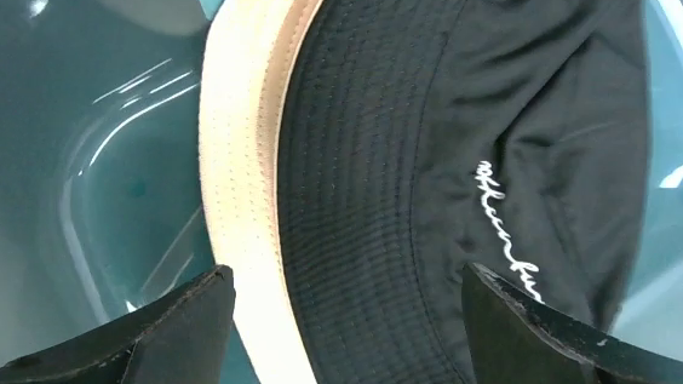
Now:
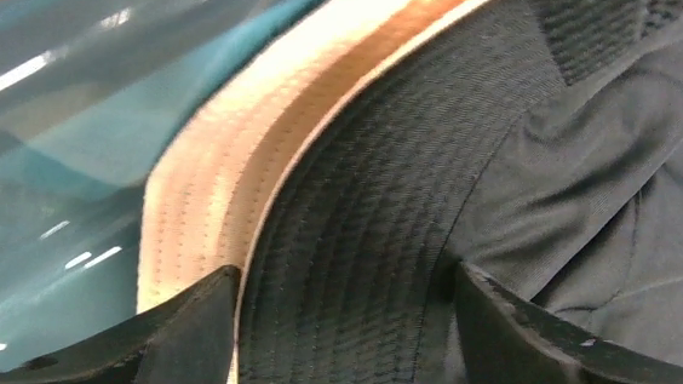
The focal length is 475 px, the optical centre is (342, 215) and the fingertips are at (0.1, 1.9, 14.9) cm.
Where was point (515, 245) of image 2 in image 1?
[484, 92]
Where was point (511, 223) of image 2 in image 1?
[479, 74]
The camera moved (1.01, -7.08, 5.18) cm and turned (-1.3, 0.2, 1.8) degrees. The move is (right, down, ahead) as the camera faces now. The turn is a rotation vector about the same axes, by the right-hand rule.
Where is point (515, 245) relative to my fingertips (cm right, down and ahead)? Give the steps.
Match in image 1: (484, 92)
Lens distortion: small
Corrected for the turn = (484, 92) rotated by (1.3, -0.2, -1.8) degrees = (479, 76)
Disparity in y = 76 - 245 = -169 px
Pixels from centre = 76 - 215 = -139 px
Depth = (focal length · move down - pixels from centre · move ahead) / disparity = (475 · (-7.08) - (-139) · 5.18) / (-169) = (-3363 - (-720.02)) / (-169) = -2642.98 / (-169) = 15.6 cm
Right of the camera = (x - centre x) · depth / focal length = (515 - 342) · 15.6 / 475 = 5.7 cm
Down from the camera = (y - centre y) · depth / focal length = (245 - 215) · 15.6 / 475 = 1.0 cm
Offset = (right, down, depth) - fingertips = (5.7, 1.0, 15.6) - (0.1, 1.9, 14.9) = (5.6, -0.9, 0.7) cm
Between the fingers? no
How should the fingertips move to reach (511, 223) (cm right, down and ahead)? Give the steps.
Match in image 1: (479, 74)
Lens distortion: small
Corrected for the turn = (479, 74) rotated by (1.3, -0.2, -1.8) degrees = (473, 58)
Disparity in y = 58 - 223 = -165 px
Pixels from centre = 58 - 215 = -157 px
Depth = (focal length · move down - pixels from centre · move ahead) / disparity = (475 · (-7.08) - (-157) · 5.18) / (-165) = (-3363 - (-813.26)) / (-165) = -2549.74 / (-165) = 15.5 cm
Right of the camera = (x - centre x) · depth / focal length = (511 - 342) · 15.5 / 475 = 5.5 cm
Down from the camera = (y - centre y) · depth / focal length = (223 - 215) · 15.5 / 475 = 0.3 cm
Offset = (right, down, depth) - fingertips = (5.5, 0.3, 15.5) - (0.1, 1.9, 14.9) = (5.4, -1.6, 0.6) cm
Between the fingers? no
